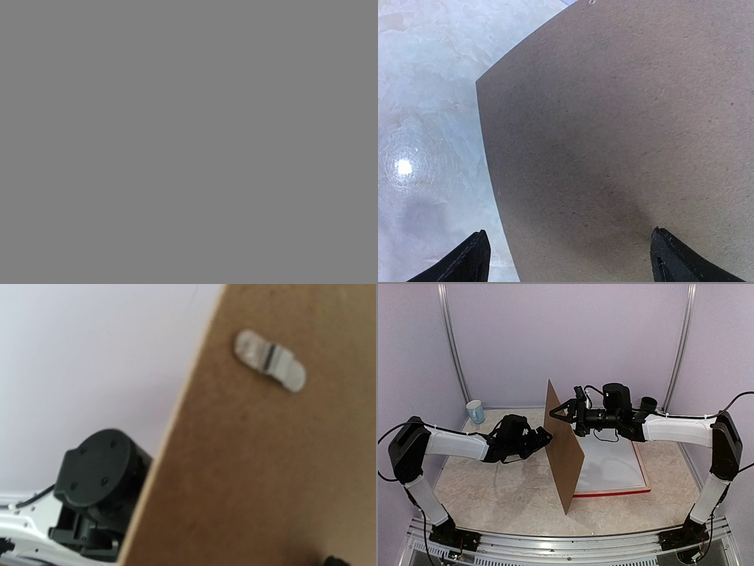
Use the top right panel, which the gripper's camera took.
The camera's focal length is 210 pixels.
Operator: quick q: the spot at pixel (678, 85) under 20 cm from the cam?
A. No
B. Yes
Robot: B
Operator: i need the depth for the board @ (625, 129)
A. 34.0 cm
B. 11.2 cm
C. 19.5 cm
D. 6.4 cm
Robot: B
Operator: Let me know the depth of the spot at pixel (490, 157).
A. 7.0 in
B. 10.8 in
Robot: A
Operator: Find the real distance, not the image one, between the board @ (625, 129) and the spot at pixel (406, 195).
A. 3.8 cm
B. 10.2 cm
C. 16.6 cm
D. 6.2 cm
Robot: C
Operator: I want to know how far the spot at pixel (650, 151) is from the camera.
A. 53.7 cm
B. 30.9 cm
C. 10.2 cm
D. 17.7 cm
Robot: C
